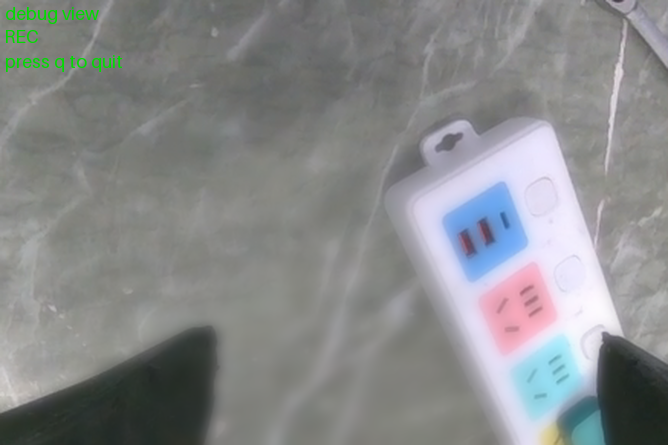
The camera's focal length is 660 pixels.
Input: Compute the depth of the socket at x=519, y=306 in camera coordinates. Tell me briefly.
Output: Estimated at 11.9 inches.
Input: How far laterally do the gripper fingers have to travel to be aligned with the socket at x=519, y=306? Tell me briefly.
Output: Should be 1.8 inches right.
